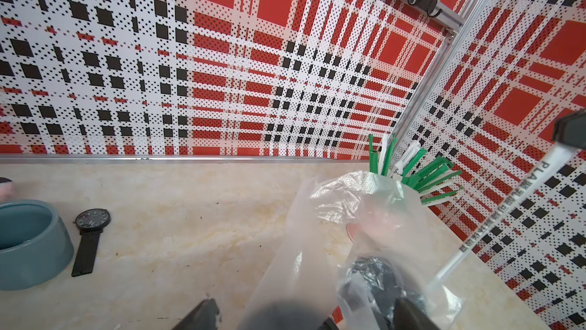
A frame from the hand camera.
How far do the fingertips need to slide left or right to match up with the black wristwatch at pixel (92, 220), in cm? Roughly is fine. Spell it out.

Left thirty-three centimetres

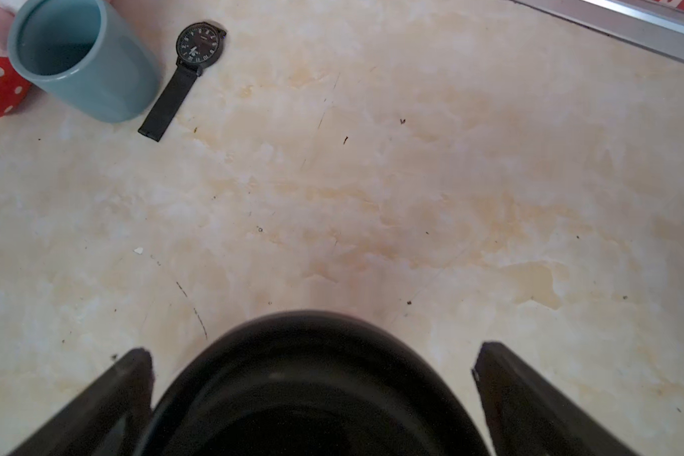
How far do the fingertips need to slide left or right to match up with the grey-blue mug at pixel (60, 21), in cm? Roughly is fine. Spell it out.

Left twenty centimetres

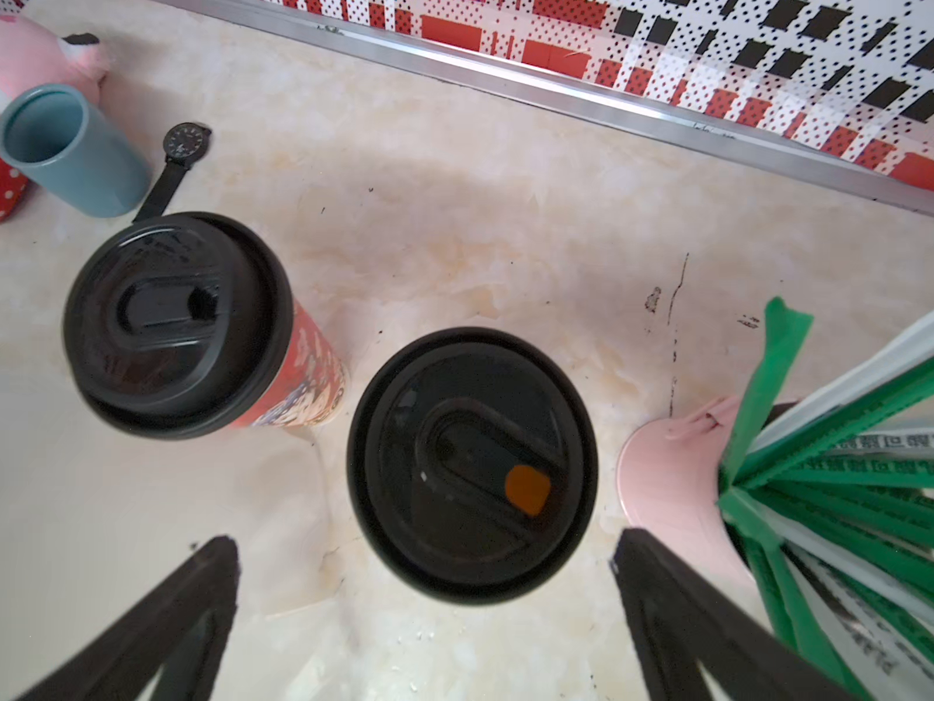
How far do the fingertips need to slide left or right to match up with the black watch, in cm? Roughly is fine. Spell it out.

Left twenty-four centimetres

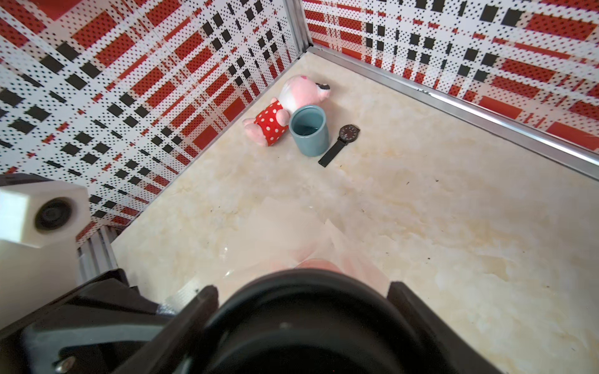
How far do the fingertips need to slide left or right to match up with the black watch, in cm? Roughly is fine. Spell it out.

Right ten centimetres

